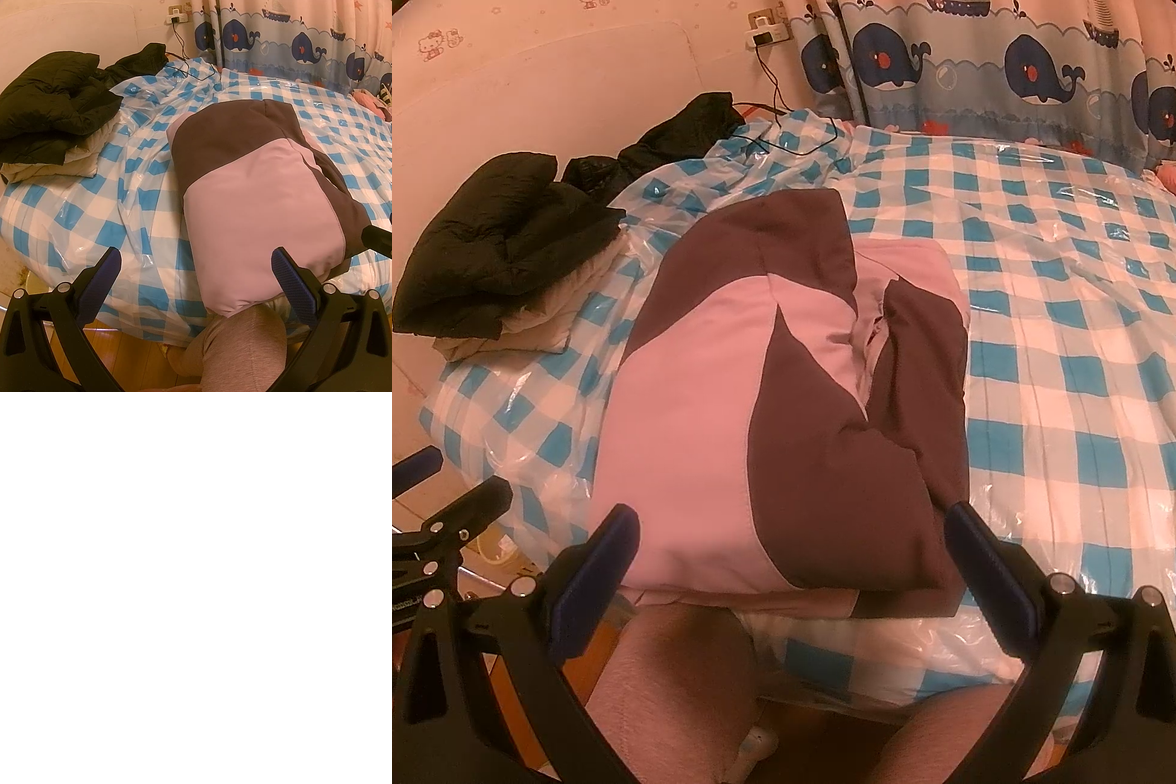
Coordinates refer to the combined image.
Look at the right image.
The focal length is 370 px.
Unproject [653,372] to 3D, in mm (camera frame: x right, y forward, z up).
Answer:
(-98, 271, 15)

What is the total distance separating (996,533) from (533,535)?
0.509 metres

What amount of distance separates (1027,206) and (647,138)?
0.848 meters

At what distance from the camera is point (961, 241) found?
53.3 cm

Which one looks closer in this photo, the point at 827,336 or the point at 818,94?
the point at 827,336

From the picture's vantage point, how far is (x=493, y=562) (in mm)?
553

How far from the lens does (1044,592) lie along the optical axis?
2.30 inches

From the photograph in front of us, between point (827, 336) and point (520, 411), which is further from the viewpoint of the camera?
point (520, 411)

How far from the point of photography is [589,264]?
1.743ft

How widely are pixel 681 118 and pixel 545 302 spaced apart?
56.3 cm

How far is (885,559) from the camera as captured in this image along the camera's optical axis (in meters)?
0.157

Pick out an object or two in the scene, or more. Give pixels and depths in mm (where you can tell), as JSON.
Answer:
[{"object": "wall socket", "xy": [767, 29]}, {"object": "whale-print curtain", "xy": [1000, 67]}, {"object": "folded jacket", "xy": [777, 410], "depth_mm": 196}, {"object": "cable", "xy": [775, 82]}, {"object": "bed", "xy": [1120, 392]}]

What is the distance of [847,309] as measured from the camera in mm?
256

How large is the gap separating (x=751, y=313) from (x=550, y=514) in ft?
1.042

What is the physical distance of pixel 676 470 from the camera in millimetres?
209

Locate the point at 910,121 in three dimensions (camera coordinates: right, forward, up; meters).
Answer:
(0.374, 0.857, 0.822)

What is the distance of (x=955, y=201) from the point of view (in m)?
0.591

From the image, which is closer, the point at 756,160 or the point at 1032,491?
the point at 1032,491
